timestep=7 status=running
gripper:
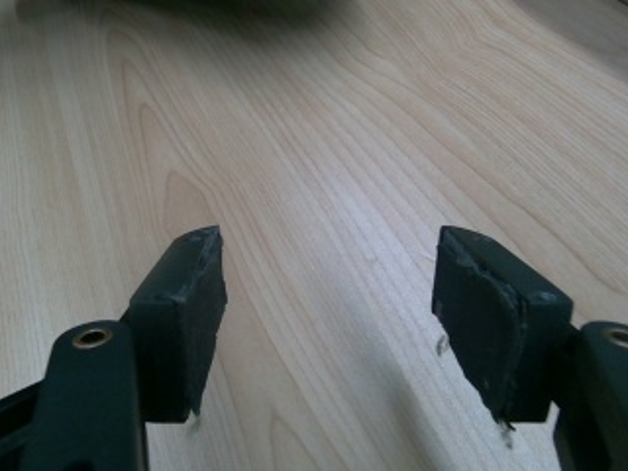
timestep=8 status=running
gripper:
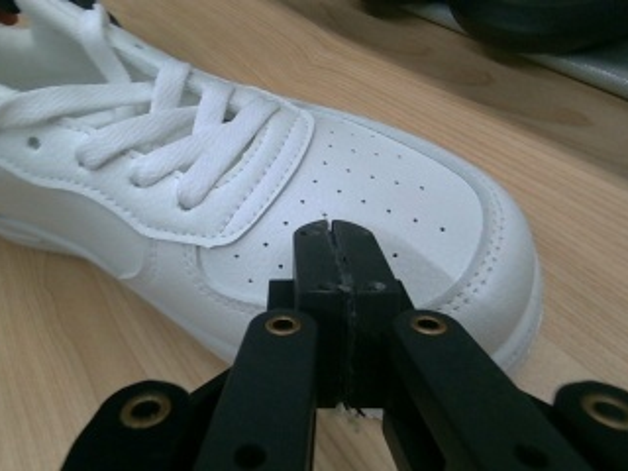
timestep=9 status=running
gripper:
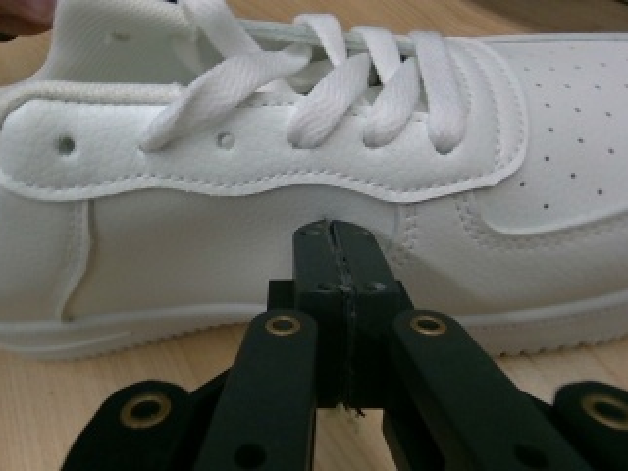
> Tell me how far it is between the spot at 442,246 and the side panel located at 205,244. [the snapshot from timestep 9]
0.062 meters
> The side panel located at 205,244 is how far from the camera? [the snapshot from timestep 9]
0.116 meters
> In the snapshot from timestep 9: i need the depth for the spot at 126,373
0.159 meters
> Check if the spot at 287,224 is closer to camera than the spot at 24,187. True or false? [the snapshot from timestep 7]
true
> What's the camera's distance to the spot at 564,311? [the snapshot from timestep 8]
0.149 meters
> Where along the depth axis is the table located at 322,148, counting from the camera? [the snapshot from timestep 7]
0.207 meters
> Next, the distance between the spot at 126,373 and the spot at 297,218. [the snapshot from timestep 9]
0.101 meters
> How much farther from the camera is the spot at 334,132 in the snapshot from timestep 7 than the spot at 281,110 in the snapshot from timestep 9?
0.115 meters
